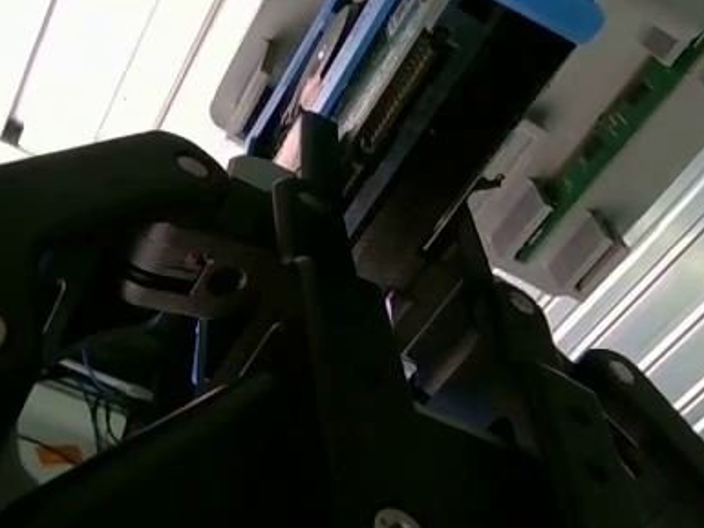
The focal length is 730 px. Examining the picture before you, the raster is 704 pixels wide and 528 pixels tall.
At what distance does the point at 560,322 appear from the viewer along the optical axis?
1.310ft

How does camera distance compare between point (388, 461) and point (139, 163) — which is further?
point (139, 163)

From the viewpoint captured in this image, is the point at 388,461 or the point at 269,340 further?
the point at 269,340

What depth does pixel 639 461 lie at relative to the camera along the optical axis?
112 millimetres

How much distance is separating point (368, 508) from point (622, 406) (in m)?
0.06

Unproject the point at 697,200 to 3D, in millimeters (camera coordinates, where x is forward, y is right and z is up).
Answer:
(360, 168, 31)

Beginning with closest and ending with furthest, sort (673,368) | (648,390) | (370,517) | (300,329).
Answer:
(370,517)
(300,329)
(648,390)
(673,368)

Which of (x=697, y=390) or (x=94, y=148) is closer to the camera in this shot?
(x=94, y=148)

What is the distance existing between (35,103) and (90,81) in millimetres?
30

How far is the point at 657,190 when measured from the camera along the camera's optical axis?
349mm

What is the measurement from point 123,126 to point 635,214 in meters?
0.25

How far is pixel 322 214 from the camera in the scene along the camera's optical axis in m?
0.11

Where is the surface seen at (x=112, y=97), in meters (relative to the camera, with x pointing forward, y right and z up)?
(0.325, -0.110, 0.077)

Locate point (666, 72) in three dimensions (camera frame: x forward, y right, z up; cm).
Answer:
(29.7, 12.8, 7.8)

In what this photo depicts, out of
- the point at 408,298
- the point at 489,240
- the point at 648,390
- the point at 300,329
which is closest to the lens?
the point at 300,329

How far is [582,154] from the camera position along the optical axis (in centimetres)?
32.9

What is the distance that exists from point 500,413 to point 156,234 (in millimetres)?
56

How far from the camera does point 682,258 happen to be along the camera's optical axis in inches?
14.91

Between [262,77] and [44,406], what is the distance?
1214 millimetres

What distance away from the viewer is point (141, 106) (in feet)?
1.08

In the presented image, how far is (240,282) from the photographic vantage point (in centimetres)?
11.3

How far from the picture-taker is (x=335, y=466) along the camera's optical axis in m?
0.07
